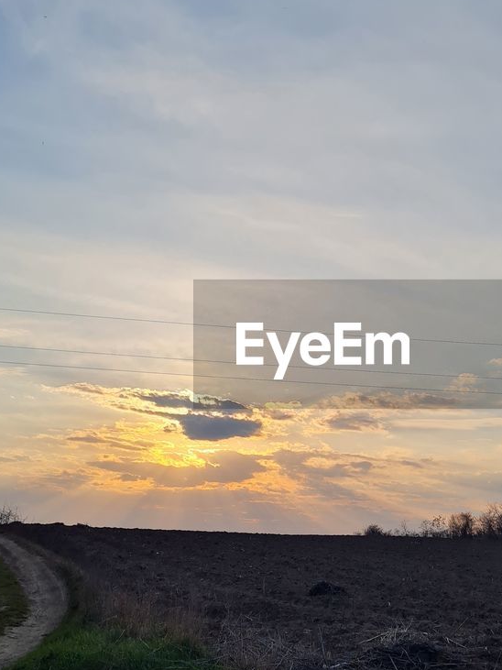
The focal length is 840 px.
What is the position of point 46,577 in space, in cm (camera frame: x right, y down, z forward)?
(-743, 894, 3157)

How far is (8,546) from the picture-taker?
4567 cm

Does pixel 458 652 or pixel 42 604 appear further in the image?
pixel 42 604

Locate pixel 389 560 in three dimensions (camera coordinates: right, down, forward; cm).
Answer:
(713, 1162, 4268)

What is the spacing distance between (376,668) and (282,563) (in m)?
26.2

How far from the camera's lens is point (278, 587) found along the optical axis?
89.1 ft

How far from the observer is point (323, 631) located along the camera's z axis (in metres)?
16.9

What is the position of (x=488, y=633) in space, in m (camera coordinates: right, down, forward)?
(4.88, 6.15, 16.89)

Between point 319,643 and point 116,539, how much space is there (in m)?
37.7

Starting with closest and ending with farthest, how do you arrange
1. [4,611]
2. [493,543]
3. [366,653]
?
[366,653]
[4,611]
[493,543]

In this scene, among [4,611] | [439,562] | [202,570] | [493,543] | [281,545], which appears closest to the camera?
[4,611]

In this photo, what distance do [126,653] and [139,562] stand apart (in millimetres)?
23031

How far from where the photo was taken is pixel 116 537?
2077 inches

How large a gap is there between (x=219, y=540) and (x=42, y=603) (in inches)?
1197

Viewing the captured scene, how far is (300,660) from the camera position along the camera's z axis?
13087 mm

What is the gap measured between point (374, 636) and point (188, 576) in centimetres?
1489

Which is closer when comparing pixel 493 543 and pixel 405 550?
pixel 405 550

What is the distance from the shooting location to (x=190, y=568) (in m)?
33.4

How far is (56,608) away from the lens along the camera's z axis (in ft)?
78.0

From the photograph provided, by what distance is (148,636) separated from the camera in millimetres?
14169

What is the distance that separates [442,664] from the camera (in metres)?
13.1

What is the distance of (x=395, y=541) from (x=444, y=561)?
20251 mm

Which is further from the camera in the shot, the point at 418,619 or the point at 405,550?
the point at 405,550
